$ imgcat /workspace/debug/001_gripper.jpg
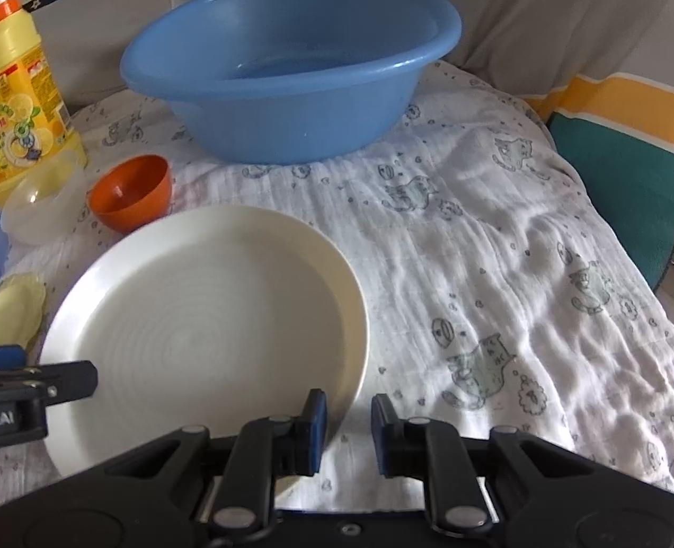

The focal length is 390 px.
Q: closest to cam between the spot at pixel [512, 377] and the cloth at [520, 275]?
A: Out of the spot at pixel [512, 377] and the cloth at [520, 275], closest to the camera is the spot at pixel [512, 377].
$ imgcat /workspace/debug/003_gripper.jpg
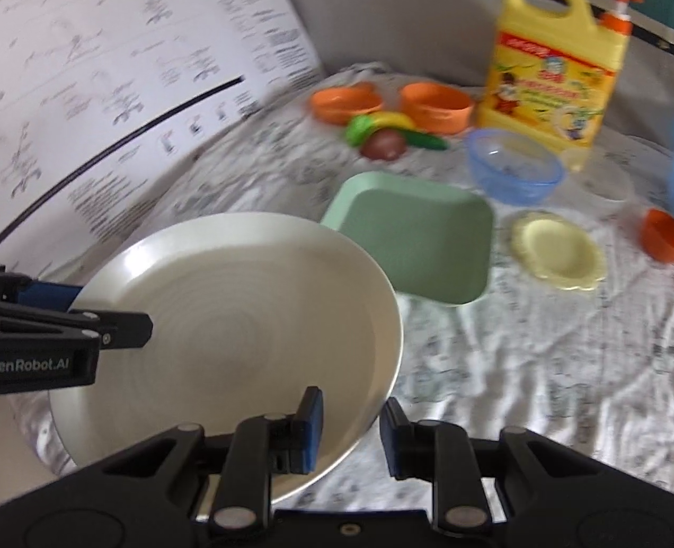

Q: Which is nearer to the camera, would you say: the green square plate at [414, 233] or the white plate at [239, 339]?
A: The green square plate at [414, 233] and the white plate at [239, 339] differ in depth, and the closer of them is the white plate.
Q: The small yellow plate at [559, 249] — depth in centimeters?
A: The distance between the lens and the small yellow plate at [559, 249] is 32.7 cm.
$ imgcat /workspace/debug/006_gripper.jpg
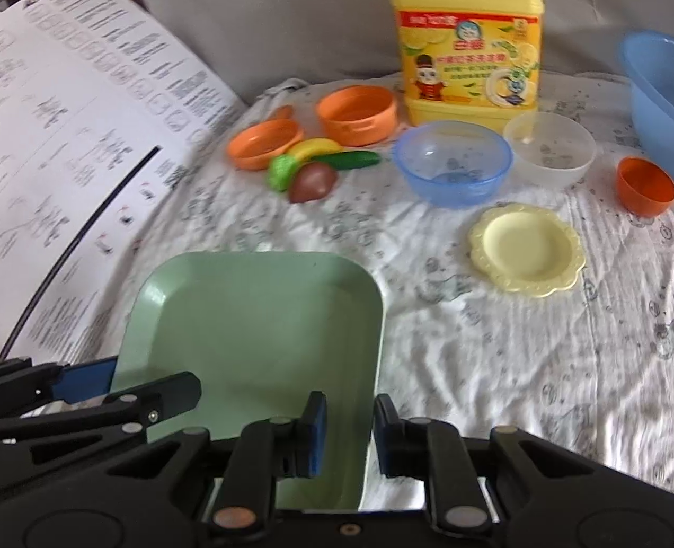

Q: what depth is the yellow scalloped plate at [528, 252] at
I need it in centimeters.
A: The range from the camera to the yellow scalloped plate at [528, 252] is 29.5 cm.
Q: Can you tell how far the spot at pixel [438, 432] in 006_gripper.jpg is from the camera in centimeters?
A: In camera coordinates, the spot at pixel [438, 432] in 006_gripper.jpg has a depth of 8.7 cm.
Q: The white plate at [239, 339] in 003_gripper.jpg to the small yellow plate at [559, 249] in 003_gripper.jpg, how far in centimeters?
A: The small yellow plate at [559, 249] in 003_gripper.jpg lies at a distance from the white plate at [239, 339] in 003_gripper.jpg of about 29.8 cm.
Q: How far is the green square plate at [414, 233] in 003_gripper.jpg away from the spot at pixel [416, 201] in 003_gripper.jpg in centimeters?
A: distance from the green square plate at [414, 233] in 003_gripper.jpg to the spot at pixel [416, 201] in 003_gripper.jpg is roughly 4.5 cm
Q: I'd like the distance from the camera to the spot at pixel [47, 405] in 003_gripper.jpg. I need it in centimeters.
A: The spot at pixel [47, 405] in 003_gripper.jpg has a depth from the camera of 22.3 cm.
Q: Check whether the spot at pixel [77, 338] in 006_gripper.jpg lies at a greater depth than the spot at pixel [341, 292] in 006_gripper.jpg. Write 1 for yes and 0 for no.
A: 1
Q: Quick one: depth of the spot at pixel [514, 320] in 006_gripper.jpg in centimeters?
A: The camera is separated from the spot at pixel [514, 320] in 006_gripper.jpg by 26.3 cm.
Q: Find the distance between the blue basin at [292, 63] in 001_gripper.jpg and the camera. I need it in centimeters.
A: The range from the camera to the blue basin at [292, 63] in 001_gripper.jpg is 39.0 cm.
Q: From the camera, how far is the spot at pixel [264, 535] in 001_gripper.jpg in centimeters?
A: From where the picture was taken, the spot at pixel [264, 535] in 001_gripper.jpg is about 5.0 cm away.
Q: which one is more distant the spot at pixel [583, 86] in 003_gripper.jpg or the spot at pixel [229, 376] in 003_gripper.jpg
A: Of the pair the spot at pixel [583, 86] in 003_gripper.jpg and the spot at pixel [229, 376] in 003_gripper.jpg, the one farther out is the spot at pixel [583, 86] in 003_gripper.jpg.
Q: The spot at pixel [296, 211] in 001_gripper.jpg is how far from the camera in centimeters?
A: The z-distance from the camera to the spot at pixel [296, 211] in 001_gripper.jpg is 25.8 cm.
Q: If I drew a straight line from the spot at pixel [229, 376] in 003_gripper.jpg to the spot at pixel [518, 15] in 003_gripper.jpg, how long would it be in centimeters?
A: The distance from the spot at pixel [229, 376] in 003_gripper.jpg to the spot at pixel [518, 15] in 003_gripper.jpg is 44.5 cm.
